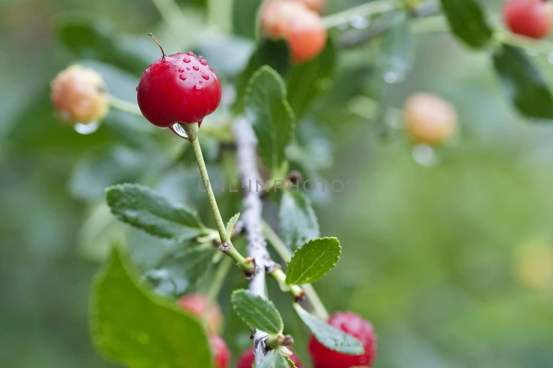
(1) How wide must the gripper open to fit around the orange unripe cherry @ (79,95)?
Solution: About 1.3 cm
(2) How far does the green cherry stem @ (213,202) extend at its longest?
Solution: About 2.5 cm
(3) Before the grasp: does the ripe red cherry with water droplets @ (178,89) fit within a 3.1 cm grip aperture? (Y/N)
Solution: Y
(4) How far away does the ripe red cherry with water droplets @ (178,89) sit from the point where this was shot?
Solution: About 11.1 cm
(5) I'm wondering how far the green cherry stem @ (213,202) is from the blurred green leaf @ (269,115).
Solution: About 3.6 cm
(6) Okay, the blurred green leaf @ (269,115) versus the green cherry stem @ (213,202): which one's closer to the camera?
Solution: The green cherry stem
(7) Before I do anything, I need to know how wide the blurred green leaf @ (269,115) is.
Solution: About 0.8 cm
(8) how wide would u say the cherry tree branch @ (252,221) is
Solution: About 0.3 cm
